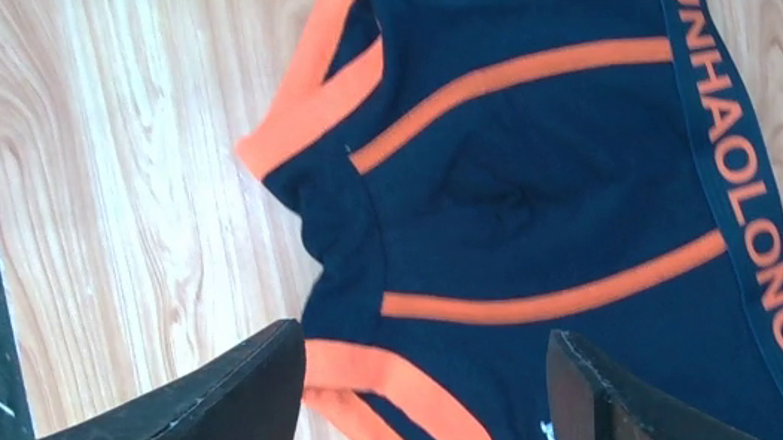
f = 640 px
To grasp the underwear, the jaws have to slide right.
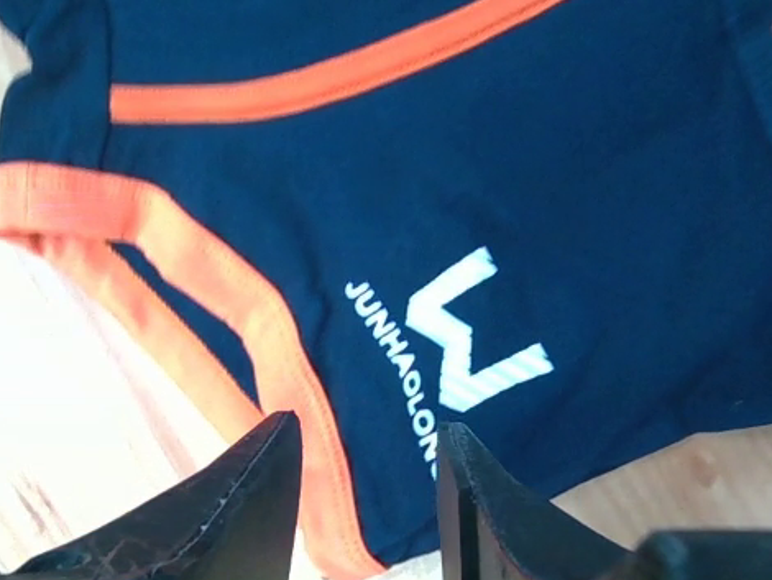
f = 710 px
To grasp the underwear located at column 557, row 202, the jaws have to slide right.
